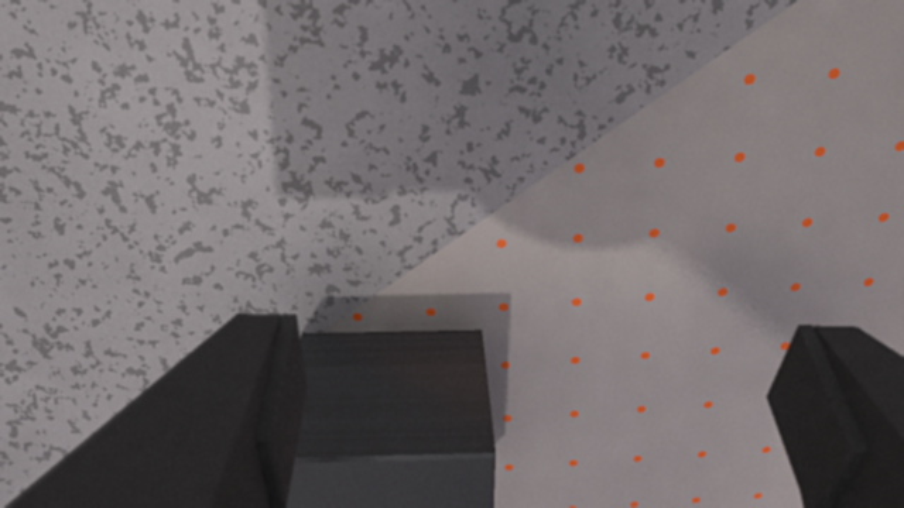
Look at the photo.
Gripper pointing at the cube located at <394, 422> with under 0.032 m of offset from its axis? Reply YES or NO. NO
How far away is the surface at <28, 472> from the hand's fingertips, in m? 0.163 m
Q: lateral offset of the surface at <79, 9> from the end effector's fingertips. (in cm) left by 8.6 cm
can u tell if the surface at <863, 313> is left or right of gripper right
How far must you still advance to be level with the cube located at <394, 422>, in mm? 21 mm
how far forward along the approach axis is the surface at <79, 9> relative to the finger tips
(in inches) 2.6 in
